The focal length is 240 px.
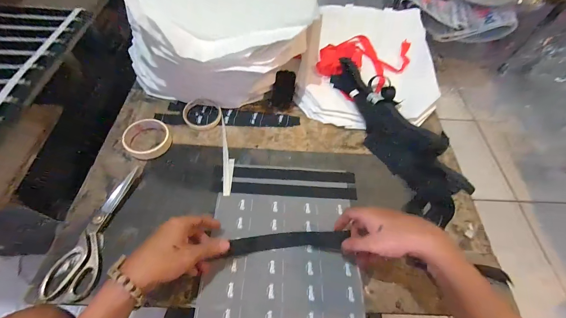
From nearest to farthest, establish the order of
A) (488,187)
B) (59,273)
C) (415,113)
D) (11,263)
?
(59,273) → (415,113) → (11,263) → (488,187)

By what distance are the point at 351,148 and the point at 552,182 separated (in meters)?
1.120

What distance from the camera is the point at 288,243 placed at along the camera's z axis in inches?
16.91

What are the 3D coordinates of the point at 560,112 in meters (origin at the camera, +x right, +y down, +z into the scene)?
(1.189, -0.198, 1.047)

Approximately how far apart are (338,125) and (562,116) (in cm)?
115.3

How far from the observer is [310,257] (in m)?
0.416

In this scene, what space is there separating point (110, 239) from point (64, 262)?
0.214ft

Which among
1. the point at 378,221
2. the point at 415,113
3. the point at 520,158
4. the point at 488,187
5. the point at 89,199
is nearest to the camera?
the point at 378,221

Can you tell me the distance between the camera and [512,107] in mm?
1205

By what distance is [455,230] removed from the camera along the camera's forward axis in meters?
0.457

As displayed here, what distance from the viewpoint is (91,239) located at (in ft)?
1.324

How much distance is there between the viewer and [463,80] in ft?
4.589

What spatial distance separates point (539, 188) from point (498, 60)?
0.665 meters

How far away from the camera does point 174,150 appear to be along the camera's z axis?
1.733 feet

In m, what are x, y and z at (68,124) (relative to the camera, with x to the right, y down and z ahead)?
(-0.469, -0.076, 0.536)

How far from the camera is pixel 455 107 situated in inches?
47.45

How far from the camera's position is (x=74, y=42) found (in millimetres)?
488

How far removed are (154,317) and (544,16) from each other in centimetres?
193.6

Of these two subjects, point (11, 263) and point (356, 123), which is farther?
point (11, 263)

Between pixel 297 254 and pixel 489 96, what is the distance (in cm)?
145.9

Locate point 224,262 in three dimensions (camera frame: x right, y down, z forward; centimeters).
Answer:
(-9.6, 17.0, 40.0)

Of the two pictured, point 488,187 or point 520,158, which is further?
point 520,158
